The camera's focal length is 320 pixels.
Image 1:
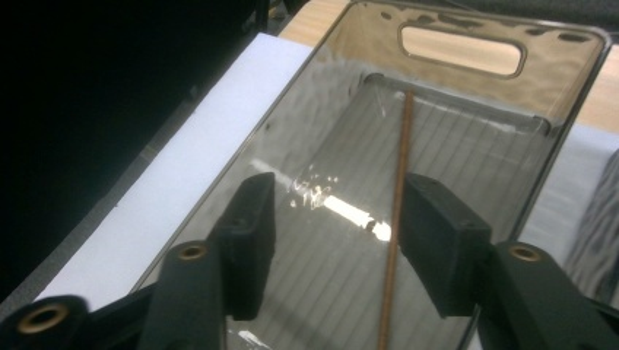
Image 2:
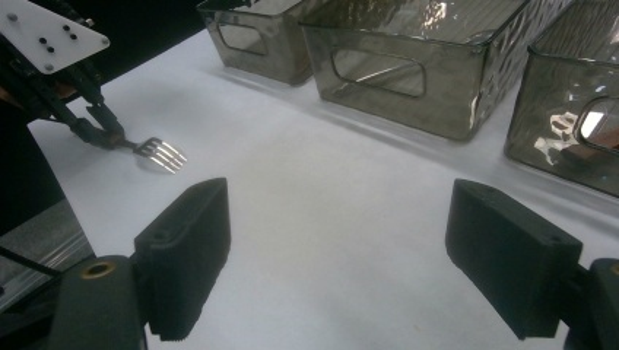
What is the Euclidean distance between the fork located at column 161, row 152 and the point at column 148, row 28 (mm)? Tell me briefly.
Looks like 547 millimeters.

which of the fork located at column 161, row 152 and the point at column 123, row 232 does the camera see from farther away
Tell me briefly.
My answer is the fork located at column 161, row 152.

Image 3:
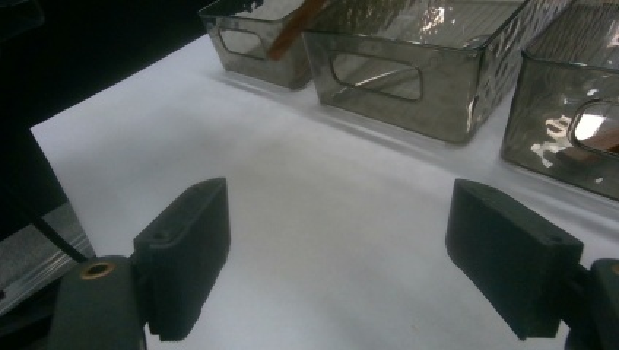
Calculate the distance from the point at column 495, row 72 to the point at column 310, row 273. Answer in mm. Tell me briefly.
approx 185 millimeters

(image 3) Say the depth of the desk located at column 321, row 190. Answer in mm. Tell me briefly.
Somewhere near 240 millimeters.

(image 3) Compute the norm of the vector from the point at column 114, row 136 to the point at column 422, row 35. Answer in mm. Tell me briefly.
Approximately 378 millimeters.

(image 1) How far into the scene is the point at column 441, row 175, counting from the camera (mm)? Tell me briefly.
Somewhere near 228 millimeters.

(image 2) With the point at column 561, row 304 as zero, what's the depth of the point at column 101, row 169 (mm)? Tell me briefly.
By about 256 millimeters.

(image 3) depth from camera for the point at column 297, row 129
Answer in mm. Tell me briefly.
The point at column 297, row 129 sits about 300 millimeters away.

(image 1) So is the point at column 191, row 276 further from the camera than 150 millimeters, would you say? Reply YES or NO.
NO

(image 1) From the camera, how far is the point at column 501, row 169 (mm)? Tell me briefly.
Estimated at 217 millimeters.

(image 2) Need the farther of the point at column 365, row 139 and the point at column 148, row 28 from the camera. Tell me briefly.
The point at column 148, row 28 is the farther one.

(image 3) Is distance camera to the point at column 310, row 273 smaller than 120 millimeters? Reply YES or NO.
NO

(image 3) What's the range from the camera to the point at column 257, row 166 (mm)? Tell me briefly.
Close to 276 millimeters.

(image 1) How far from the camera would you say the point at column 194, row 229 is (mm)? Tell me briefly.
I'd estimate 196 millimeters.

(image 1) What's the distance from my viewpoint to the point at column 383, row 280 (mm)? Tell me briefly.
About 208 millimeters.

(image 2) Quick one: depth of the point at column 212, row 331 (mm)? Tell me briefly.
The point at column 212, row 331 sits about 181 millimeters away.

